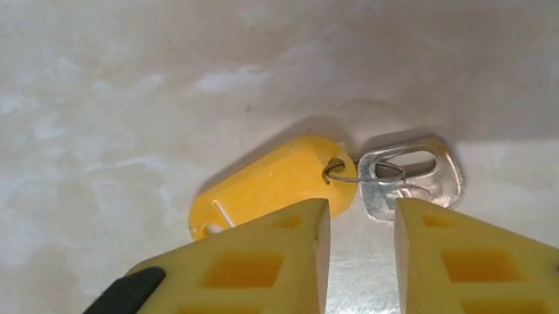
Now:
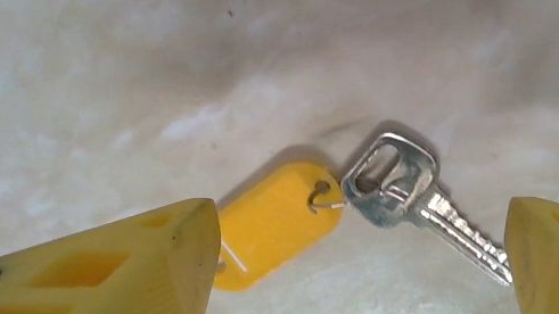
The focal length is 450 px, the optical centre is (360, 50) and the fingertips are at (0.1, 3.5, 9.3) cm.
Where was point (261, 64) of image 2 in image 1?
[319, 33]
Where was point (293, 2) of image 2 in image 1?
out of view
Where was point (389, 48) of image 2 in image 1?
[463, 45]
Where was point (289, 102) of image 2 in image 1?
[340, 80]
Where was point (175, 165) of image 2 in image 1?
[203, 120]
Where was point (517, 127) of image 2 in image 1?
out of view
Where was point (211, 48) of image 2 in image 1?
[268, 4]
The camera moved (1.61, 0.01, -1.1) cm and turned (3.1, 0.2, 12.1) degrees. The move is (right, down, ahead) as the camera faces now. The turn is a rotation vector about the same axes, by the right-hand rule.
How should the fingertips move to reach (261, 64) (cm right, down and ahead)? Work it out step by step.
Match in image 1: (319, 33)
Lens distortion: small
Without the rotation = (319, 33) rotated by (-3.1, -0.2, -12.1) degrees = (317, 66)
Parallax in x = 317 − 261 = 56 px
Pixels from centre = 317 − 360 = -43 px
Depth = (focal length × move right − pixels from centre × move ahead) ÷ parallax = (450 × 1.61 − (-43) × (-1.1)) ÷ 56 = (724.5 − 47.3) ÷ 56 = 677.2 ÷ 56 = 12.1 cm
Right of the camera = (x − centre x) × depth ÷ focal length = (261 − 360) × 12.1 ÷ 450 = -2.7 cm
Down from the camera = (y − centre y) × depth ÷ focal length = (64 − 50) × 12.1 ÷ 450 = 0.4 cm
Offset = (right, down, depth) − fingertips = (-2.7, 0.4, 12.1) − (0.1, 3.5, 9.3) = (-2.8, -3.1, 2.8) cm
If I closed now, would that point be between the fingertips? no
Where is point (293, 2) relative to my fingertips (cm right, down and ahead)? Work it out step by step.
Match in image 1: out of view, so can't triangulate
Estimated depth ≈ 11.6 cm
Right of the camera = (x − centre x) × depth ÷ focal length = (293 − 360) × 11.6 ÷ 450 = -1.7 cm
Down from the camera = (y − centre y) × depth ÷ focal length = (2 − 50) × 11.6 ÷ 450 = -1.2 cm
Offset = (right, down, depth) − fingertips = (-1.7, -1.2, 11.6) − (0.1, 3.5, 9.3) = (-1.8, -4.7, 2.3) cm
If I closed now, would that point be between the fingertips? no
